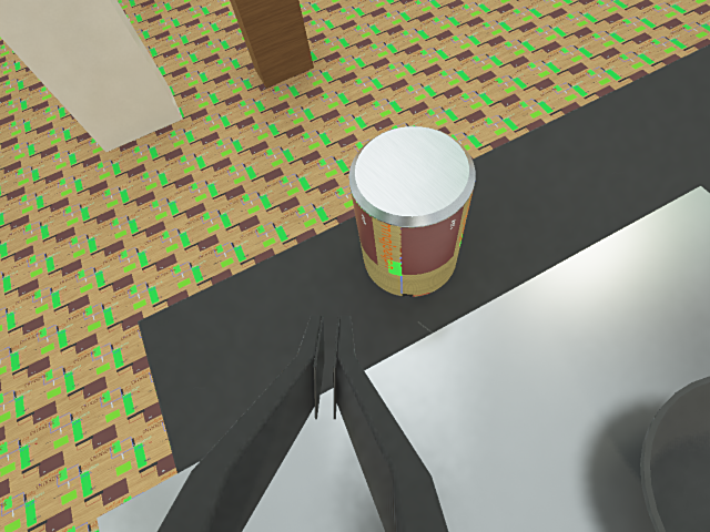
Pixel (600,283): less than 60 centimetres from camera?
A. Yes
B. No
A
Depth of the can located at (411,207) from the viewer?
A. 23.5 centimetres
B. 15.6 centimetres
A
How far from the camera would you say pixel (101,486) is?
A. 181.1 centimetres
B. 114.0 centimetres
B
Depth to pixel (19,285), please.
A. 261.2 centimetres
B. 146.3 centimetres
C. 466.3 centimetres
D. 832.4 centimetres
B
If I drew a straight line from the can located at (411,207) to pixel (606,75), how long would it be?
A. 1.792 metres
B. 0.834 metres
A
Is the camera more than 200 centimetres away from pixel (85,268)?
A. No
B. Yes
A
